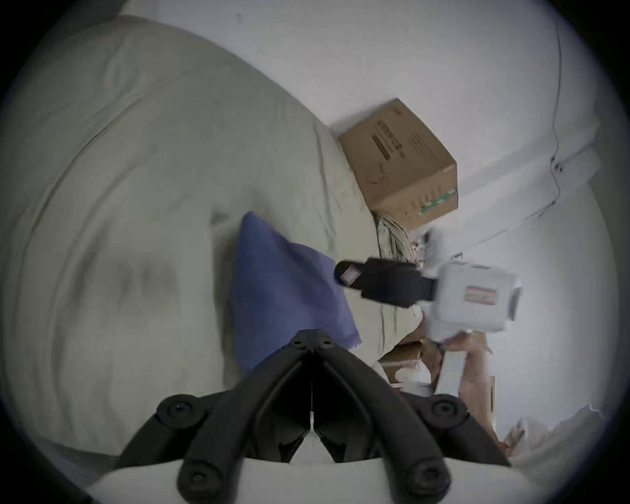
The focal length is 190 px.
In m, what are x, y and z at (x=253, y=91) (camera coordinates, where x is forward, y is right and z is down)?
(0.453, -0.195, -0.511)

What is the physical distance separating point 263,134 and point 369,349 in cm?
55.9

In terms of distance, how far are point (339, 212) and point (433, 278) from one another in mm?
400

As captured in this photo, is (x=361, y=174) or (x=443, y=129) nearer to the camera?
(x=361, y=174)

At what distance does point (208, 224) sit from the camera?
21.0 cm

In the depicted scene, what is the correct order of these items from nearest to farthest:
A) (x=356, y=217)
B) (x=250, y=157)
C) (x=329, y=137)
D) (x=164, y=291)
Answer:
(x=164, y=291) → (x=250, y=157) → (x=356, y=217) → (x=329, y=137)

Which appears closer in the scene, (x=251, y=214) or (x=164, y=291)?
(x=164, y=291)

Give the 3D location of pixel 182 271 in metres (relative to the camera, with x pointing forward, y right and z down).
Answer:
(0.166, -0.134, 0.020)

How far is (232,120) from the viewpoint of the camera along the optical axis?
319 mm

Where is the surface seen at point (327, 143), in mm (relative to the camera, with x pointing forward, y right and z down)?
(819, 60, -512)

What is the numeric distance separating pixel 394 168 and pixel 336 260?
69.7 centimetres

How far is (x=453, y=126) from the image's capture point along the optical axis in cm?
104.6

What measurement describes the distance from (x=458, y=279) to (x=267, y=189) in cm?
32.0

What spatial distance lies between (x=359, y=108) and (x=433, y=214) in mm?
811

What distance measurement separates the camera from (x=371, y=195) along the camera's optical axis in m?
0.91

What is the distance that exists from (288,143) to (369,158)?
0.63 m

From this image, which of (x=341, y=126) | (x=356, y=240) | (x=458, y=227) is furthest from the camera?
(x=458, y=227)

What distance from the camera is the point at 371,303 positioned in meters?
0.49

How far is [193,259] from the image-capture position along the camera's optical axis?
0.18 metres

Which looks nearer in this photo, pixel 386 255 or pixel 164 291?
pixel 164 291

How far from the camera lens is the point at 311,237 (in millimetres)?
378

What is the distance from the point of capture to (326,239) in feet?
1.40

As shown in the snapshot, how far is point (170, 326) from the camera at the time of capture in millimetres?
136
